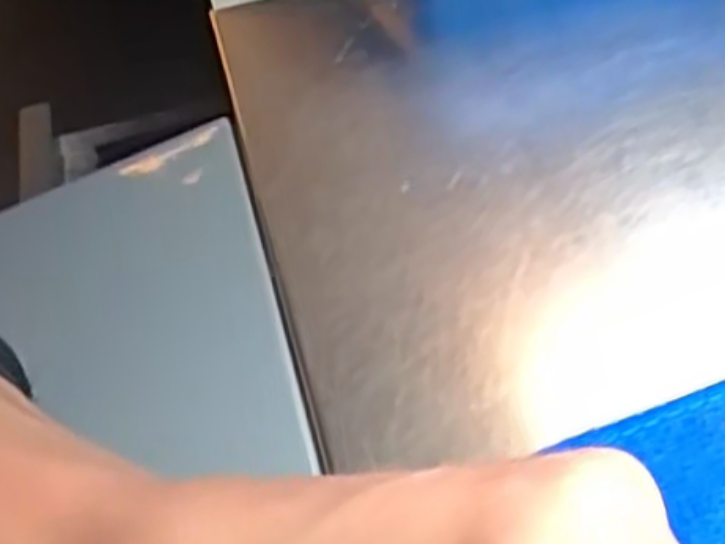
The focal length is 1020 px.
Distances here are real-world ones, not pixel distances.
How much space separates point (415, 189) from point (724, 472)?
0.378ft

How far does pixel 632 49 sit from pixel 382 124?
0.082m

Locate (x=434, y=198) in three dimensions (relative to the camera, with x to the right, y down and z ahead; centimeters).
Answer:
(2.1, -2.1, 28.0)

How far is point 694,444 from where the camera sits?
0.214 m

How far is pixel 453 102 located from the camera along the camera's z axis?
11.97 inches

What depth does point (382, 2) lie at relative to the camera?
35.2cm

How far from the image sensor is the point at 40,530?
16.7 centimetres

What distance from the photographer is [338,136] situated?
1.005ft

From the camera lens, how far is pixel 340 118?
0.312m

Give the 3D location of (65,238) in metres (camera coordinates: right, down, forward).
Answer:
(-0.097, -0.012, 0.346)

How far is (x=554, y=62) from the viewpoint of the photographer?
0.312 metres

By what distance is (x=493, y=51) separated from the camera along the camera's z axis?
0.320 metres

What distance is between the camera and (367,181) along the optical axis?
0.290 m

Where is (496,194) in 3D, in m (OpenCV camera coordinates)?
(0.037, -0.022, 0.275)

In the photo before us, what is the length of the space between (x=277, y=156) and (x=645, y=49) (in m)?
0.119
